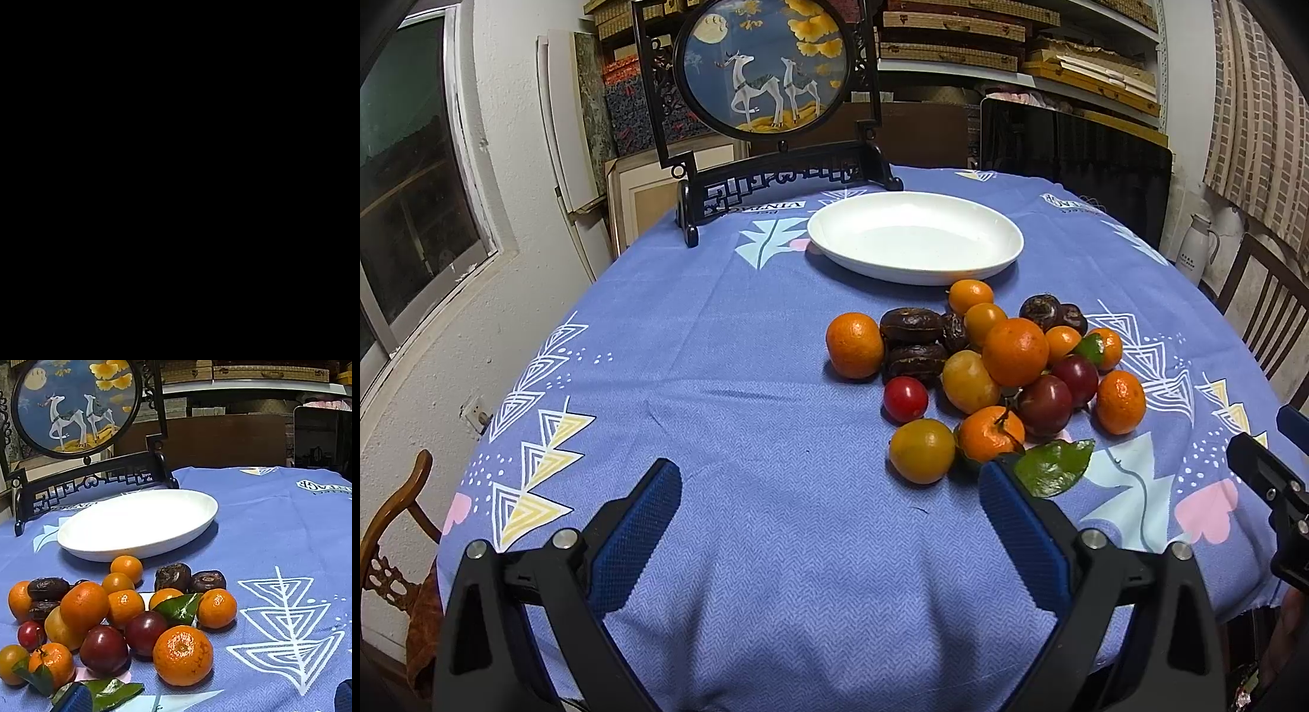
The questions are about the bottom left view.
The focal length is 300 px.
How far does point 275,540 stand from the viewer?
1.348 feet

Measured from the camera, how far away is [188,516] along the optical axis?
1.677 ft

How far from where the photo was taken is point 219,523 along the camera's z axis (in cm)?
49.0

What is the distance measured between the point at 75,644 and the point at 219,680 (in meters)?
0.130

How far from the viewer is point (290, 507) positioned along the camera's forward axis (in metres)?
0.524

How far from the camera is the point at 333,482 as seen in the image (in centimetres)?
65.8

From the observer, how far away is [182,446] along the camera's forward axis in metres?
1.423

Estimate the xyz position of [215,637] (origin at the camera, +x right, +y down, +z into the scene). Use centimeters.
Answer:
(3.5, 9.0, 25.5)

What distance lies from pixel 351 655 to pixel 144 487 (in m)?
0.654

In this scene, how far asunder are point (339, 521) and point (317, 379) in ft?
3.561

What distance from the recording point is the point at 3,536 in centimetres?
62.2

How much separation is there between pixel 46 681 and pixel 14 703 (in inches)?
1.89

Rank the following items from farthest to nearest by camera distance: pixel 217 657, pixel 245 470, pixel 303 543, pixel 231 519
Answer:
pixel 245 470
pixel 231 519
pixel 303 543
pixel 217 657

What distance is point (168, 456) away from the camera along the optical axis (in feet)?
4.771

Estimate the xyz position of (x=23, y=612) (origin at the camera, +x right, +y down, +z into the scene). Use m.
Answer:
(-0.170, 0.074, 0.294)

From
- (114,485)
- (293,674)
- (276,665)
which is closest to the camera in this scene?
(293,674)

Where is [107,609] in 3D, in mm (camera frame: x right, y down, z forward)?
(-61, 62, 253)

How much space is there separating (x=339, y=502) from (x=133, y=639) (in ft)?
1.548

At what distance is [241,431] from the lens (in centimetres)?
133.0

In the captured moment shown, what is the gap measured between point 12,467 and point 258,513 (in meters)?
1.572

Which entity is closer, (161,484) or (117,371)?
(117,371)

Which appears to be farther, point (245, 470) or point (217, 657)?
point (245, 470)

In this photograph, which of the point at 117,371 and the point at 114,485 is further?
the point at 114,485
